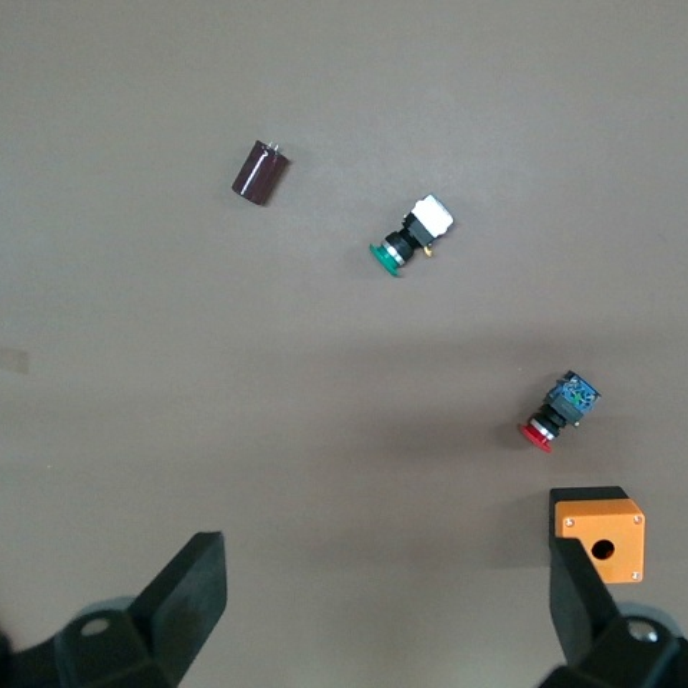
Prompt: Width of the purple cylinder @ [264, 165] please. Round it. Say it as you would aloud.
Response: Three centimetres

Prompt: Actual length of the purple cylinder @ [264, 165], please. Round it. Say it as you would aloud.
Response: Five centimetres

Prompt: How far back from the lens is the purple cylinder @ [264, 165]? Round it. Say it as you would aloud.
Response: Fifty centimetres

